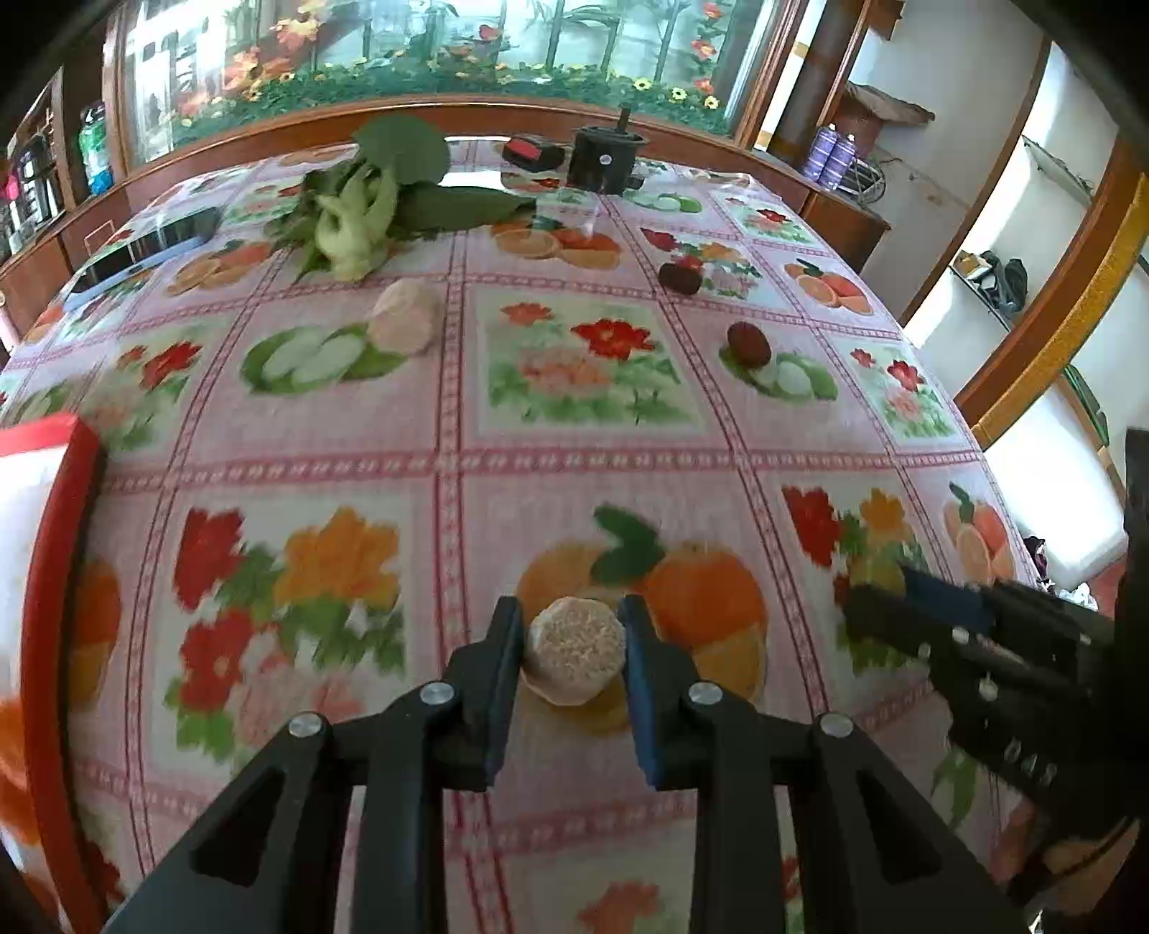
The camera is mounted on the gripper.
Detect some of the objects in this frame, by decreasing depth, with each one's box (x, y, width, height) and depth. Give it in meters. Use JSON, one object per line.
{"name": "green leafy vegetable", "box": [395, 183, 139, 49], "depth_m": 0.245}
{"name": "green leafy vegetable", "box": [353, 114, 97, 71], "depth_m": 0.241}
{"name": "green leafy vegetable", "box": [294, 240, 36, 43], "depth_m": 0.198}
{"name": "green leafy vegetable", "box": [365, 167, 34, 79], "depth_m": 0.194}
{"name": "green leafy vegetable", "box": [315, 195, 58, 87], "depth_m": 0.181}
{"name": "beige round food piece", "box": [367, 279, 76, 77], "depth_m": 0.161}
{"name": "beige round food piece", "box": [523, 597, 102, 109], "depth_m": 0.101}

